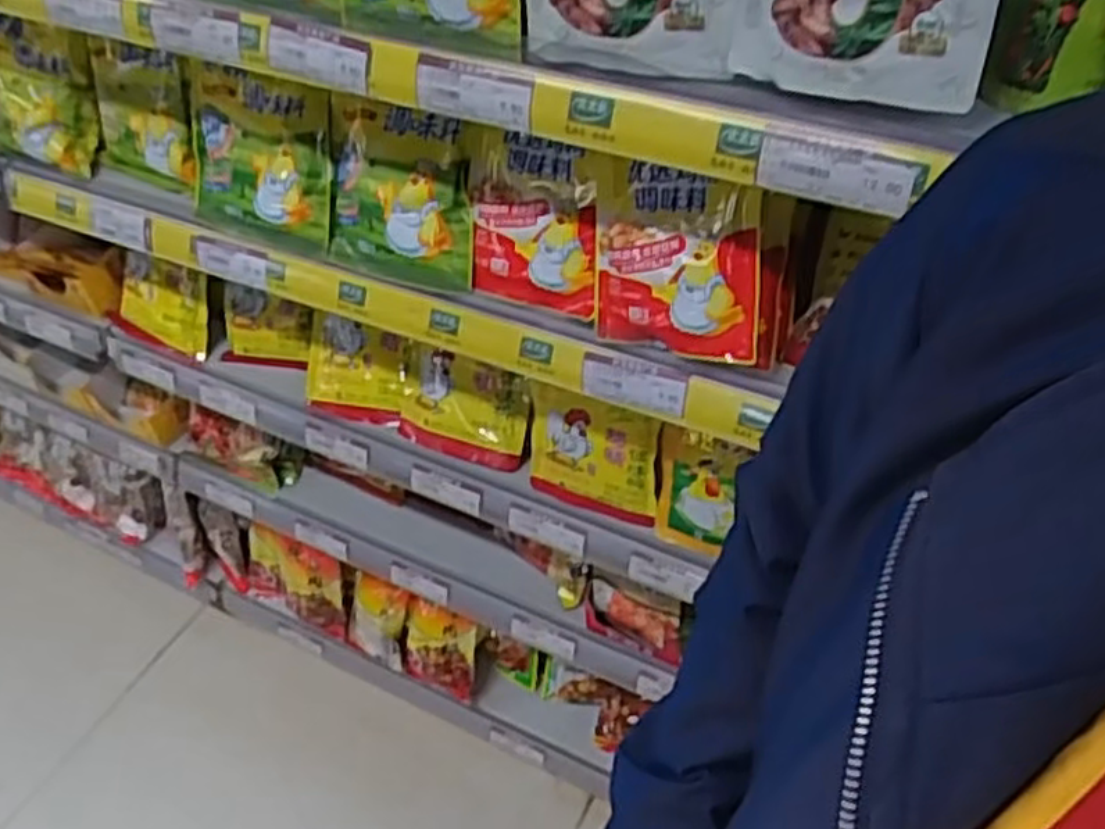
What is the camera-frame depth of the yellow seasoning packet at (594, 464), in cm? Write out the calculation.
Edge pixels: (534, 384), (653, 526)
Real span across the line of sight: about 19.1 cm
Apparent span = sqrt((653 - 534)^2 + (526 - 384)^2) = 185 px
Focal length: about 970 px
Depth = focal length * real span / apparent span = 970 * 19.1 / 185 = 100.1 cm
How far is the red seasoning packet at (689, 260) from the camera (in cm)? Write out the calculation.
Edge pixels: (681, 170), (681, 356)
Real span across the line of sight: about 14.5 cm
Apparent span = 356 - 170 = 186 px
Depth = focal length * real span / apparent span = 970 * 14.5 / 186 = 75.6 cm
